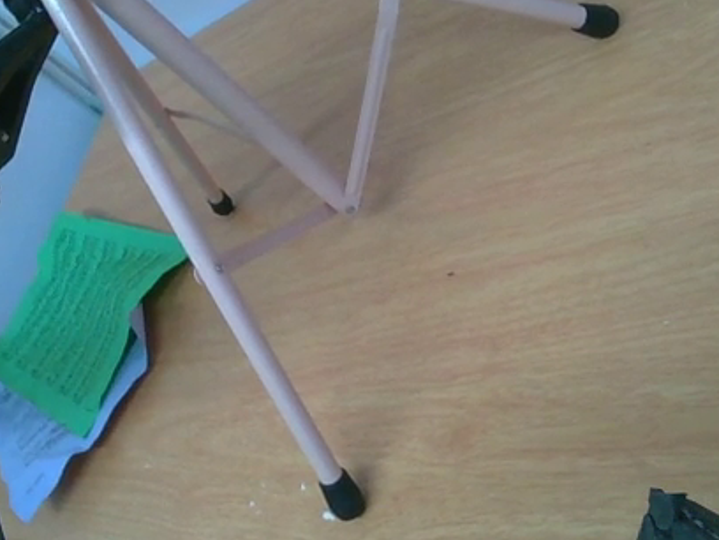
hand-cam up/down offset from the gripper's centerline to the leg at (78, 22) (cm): up 4.5
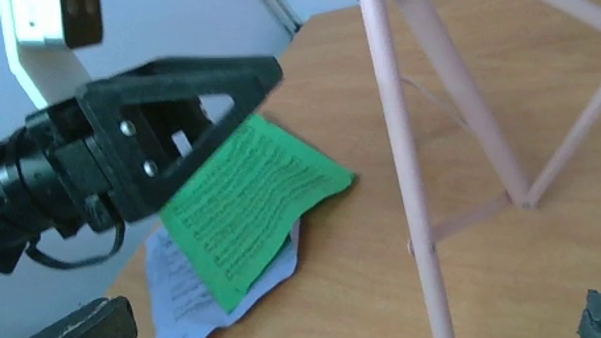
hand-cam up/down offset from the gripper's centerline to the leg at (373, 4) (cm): up 2.0
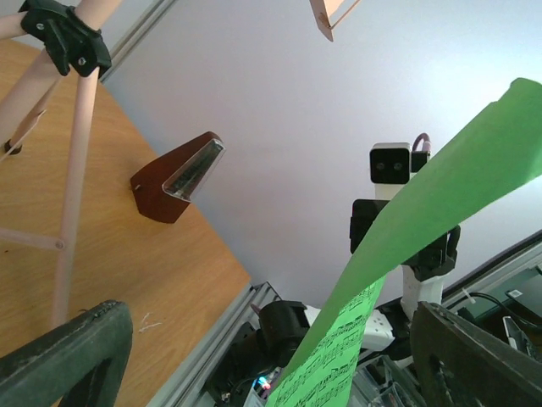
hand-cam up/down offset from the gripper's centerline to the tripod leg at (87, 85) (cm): up 4.2
